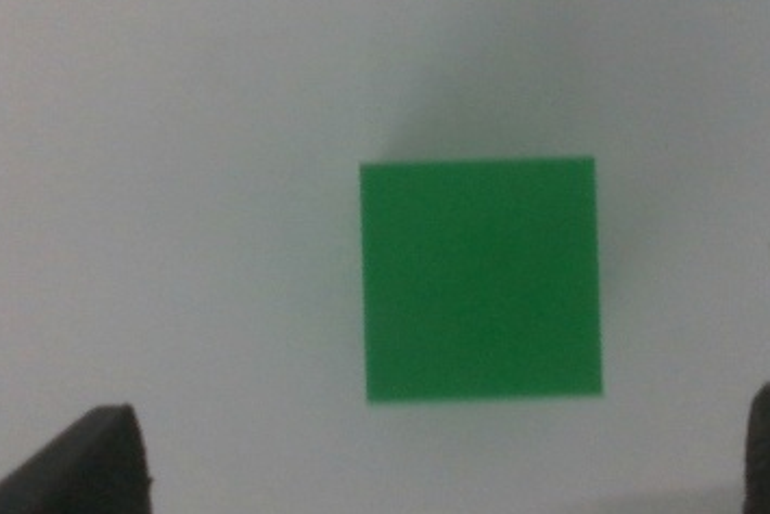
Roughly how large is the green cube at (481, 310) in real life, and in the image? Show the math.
Actual size ≈ 5.1 cm
Edge pixels: (476, 160), (484, 398)
Size in the image = √((484 - 476)² + (398 - 160)²) = 238 px
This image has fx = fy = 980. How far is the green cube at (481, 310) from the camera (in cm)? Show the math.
Depth = focal length × actual size / size in the image = 980 × 5.1 / 238 = 21.0 cm
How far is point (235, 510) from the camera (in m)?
0.248
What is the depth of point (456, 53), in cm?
25.2
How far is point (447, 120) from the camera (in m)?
0.251
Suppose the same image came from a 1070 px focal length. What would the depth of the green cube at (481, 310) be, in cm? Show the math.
Depth = focal length × actual size / size in the image = 1070 × 5.1 / 238 = 22.9 cm
